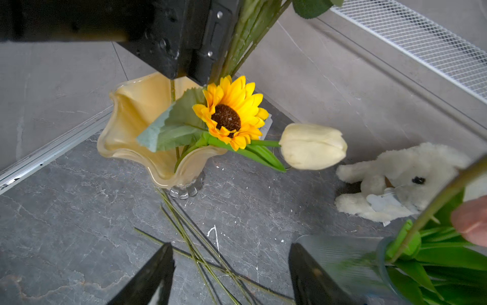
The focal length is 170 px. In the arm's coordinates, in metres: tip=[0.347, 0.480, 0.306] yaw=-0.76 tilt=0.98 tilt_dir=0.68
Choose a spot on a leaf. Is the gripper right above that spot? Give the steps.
Leaf: pixel (178, 127)
Going straight down, the gripper lands at: (208, 252)
Error right in the picture ≈ -0.049 m
Error up in the picture ≈ 0.095 m
Picture right, in the arm's axes = (cos(yaw), sin(yaw)) = (cos(-0.76), sin(-0.76)) = (0.725, -0.689)
Picture up, in the arm's axes = (-sin(yaw), cos(yaw)) = (0.689, 0.725)
Move = error right × picture right + error up × picture up = -0.049 × (0.725, -0.689) + 0.095 × (0.689, 0.725) = (0.030, 0.103) m
Target = tip + move = (0.347, 0.480) + (0.030, 0.103) = (0.377, 0.583) m
Length of the move = √(0.030² + 0.103²) = 0.107 m
Lined up (within 0.02 m)? 0.107 ≥ 0.02, so no
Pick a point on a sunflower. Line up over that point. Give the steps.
Sunflower: pixel (232, 116)
Going straight down, the gripper lands at: (208, 252)
Error right in the picture ≈ 0.001 m
Error up in the picture ≈ 0.105 m
Picture right, in the arm's axes = (cos(yaw), sin(yaw)) = (cos(-0.76), sin(-0.76)) = (0.725, -0.689)
Picture up, in the arm's axes = (-sin(yaw), cos(yaw)) = (0.689, 0.725)
Move = error right × picture right + error up × picture up = 0.001 × (0.725, -0.689) + 0.105 × (0.689, 0.725) = (0.073, 0.075) m
Target = tip + move = (0.347, 0.480) + (0.073, 0.075) = (0.420, 0.555) m
Length of the move = √(0.073² + 0.075²) = 0.105 m
Lined up before moving (within 0.02 m)? 0.105 ≥ 0.02, so no
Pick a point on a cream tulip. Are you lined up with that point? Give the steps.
Cream tulip: pixel (313, 145)
Going straight down, the gripper lands at: (208, 252)
Error right in the picture ≈ 0.053 m
Error up in the picture ≈ 0.060 m
Picture right, in the arm's axes = (cos(yaw), sin(yaw)) = (cos(-0.76), sin(-0.76)) = (0.725, -0.689)
Picture up, in the arm's axes = (-sin(yaw), cos(yaw)) = (0.689, 0.725)
Move = error right × picture right + error up × picture up = 0.053 × (0.725, -0.689) + 0.060 × (0.689, 0.725) = (0.080, 0.007) m
Target = tip + move = (0.347, 0.480) + (0.080, 0.007) = (0.427, 0.487) m
Length of the move = √(0.080² + 0.007²) = 0.080 m
Lined up (within 0.02 m)? 0.080 ≥ 0.02, so no
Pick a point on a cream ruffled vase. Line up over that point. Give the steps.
Cream ruffled vase: pixel (141, 96)
Going straight down, the gripper lands at: (208, 252)
Error right in the picture ≈ -0.104 m
Error up in the picture ≈ 0.151 m
Picture right, in the arm's axes = (cos(yaw), sin(yaw)) = (cos(-0.76), sin(-0.76)) = (0.725, -0.689)
Picture up, in the arm's axes = (-sin(yaw), cos(yaw)) = (0.689, 0.725)
Move = error right × picture right + error up × picture up = -0.104 × (0.725, -0.689) + 0.151 × (0.689, 0.725) = (0.029, 0.181) m
Target = tip + move = (0.347, 0.480) + (0.029, 0.181) = (0.376, 0.661) m
Length of the move = √(0.029² + 0.181²) = 0.183 m
Lined up before moving (within 0.02 m)? 0.183 ≥ 0.02, so no
